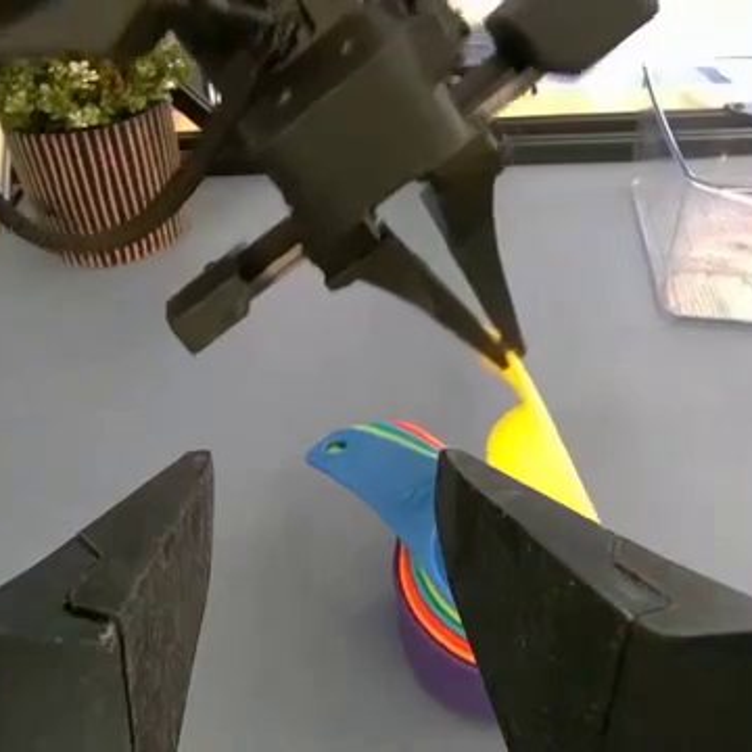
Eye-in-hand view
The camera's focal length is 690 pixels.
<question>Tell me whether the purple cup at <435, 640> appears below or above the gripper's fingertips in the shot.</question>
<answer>below</answer>
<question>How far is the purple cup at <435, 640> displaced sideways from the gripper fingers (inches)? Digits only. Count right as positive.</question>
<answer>+1.7</answer>
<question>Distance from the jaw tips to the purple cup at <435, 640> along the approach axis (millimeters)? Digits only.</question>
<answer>96</answer>
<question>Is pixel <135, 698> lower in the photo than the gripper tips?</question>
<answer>yes</answer>
